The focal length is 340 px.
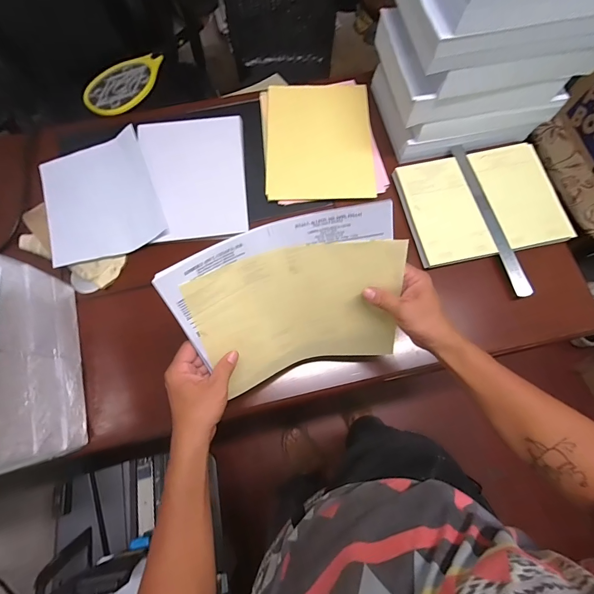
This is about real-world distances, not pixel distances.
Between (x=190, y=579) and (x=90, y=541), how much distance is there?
69.3 centimetres

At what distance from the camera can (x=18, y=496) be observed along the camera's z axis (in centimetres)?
88.7

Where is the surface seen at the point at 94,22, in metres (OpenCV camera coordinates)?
(-0.695, -0.944, 1.168)

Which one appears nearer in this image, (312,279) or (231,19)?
(312,279)

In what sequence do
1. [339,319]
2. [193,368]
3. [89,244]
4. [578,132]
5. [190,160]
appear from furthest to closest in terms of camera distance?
[578,132], [190,160], [89,244], [339,319], [193,368]

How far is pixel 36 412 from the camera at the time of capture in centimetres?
47.1

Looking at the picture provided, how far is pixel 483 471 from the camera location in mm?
1183

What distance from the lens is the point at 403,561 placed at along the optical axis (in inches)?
10.51

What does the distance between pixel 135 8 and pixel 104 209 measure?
0.865m

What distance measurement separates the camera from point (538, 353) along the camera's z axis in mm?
1432

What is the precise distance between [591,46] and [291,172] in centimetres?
51.5

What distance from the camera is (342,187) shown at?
0.681 m

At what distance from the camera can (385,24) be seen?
61.3 cm

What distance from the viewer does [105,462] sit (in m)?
0.892

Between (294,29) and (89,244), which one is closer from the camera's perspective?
(89,244)

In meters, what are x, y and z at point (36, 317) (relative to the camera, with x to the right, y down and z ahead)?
(-0.396, 0.031, 0.517)

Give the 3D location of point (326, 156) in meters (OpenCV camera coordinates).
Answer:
(0.062, -0.292, 0.704)

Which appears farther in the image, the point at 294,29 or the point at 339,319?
the point at 294,29

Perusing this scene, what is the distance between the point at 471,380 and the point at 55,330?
0.613 meters

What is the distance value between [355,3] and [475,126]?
1523mm

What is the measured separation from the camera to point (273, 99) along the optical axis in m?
0.731

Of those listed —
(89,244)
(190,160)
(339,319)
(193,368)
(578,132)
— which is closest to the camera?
(193,368)

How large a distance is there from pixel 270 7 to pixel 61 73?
0.759 metres
